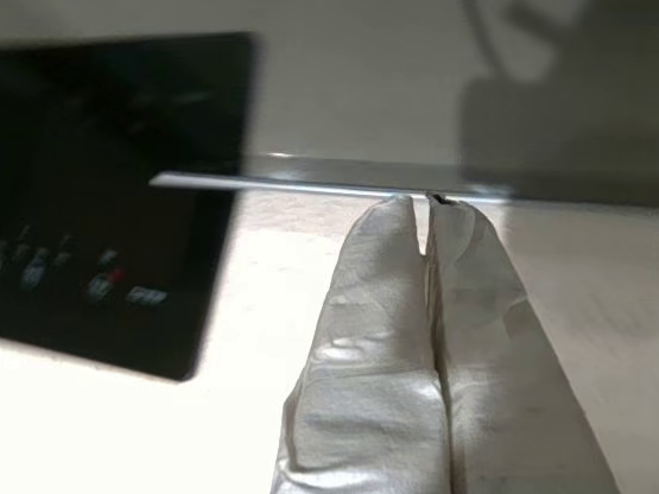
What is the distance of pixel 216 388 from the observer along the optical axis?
1.329 feet

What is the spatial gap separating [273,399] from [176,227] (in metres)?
0.112

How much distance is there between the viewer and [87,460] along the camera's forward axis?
1.360ft

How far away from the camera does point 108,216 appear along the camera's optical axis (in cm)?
44.5

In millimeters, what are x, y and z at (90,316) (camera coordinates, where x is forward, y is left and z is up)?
(433, 135, -39)

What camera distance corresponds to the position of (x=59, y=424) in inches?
16.71

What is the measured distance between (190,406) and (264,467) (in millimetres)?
52

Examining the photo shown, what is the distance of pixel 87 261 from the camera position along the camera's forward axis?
44.2 cm

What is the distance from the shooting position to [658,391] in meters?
0.349

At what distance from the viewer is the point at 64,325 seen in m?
0.436

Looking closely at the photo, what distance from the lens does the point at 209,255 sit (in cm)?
41.9

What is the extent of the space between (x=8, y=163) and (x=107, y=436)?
0.604ft

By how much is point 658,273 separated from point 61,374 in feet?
1.060

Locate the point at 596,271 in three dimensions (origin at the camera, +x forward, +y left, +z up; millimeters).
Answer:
(370, -131, -12)

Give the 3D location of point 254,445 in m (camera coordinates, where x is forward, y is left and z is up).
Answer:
(0.392, 0.039, -0.102)

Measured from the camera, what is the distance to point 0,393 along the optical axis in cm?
44.1
